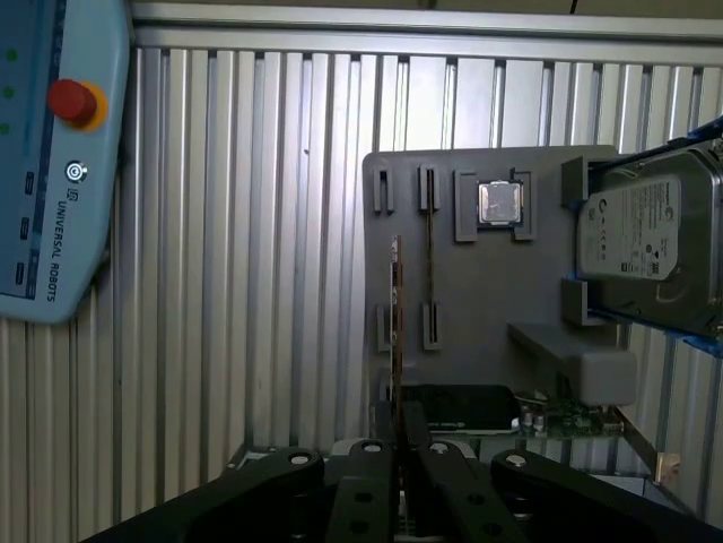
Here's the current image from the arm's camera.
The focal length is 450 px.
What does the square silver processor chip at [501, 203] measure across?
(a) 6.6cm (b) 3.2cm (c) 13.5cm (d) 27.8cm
(b) 3.2cm
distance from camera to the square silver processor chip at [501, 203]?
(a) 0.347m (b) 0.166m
(a) 0.347m
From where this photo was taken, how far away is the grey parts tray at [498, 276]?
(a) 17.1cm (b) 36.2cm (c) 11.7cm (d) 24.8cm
(b) 36.2cm
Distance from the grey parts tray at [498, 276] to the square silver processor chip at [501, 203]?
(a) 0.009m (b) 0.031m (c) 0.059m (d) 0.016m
(c) 0.059m
